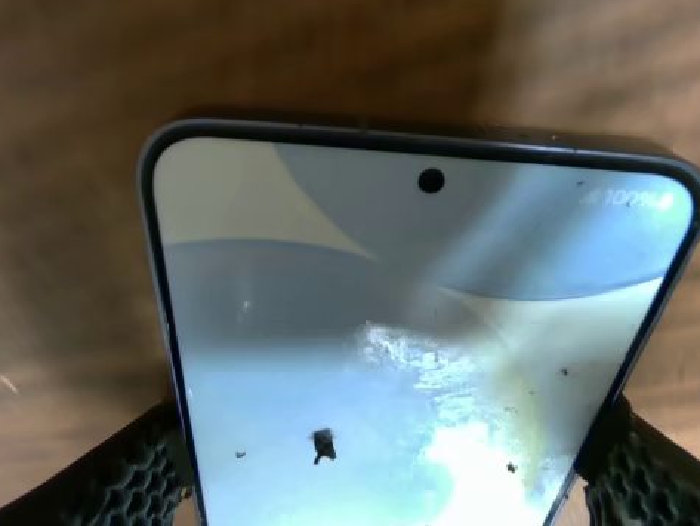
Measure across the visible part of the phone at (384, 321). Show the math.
True size ≈ 7.3 cm
Edge pixels: (163, 321), (654, 321)
Apparent size = 654 - 163 = 491 px
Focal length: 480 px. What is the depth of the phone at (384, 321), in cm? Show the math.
Distance from the camera = focal length · true size / apparent size = 480 · 7.3 / 491 = 7.1 cm
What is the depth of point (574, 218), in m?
0.062
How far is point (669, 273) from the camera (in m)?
0.067
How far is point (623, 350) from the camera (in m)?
0.073
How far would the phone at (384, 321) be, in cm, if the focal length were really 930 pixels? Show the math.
Distance from the camera = focal length · true size / apparent size = 930 · 7.3 / 491 = 13.8 cm
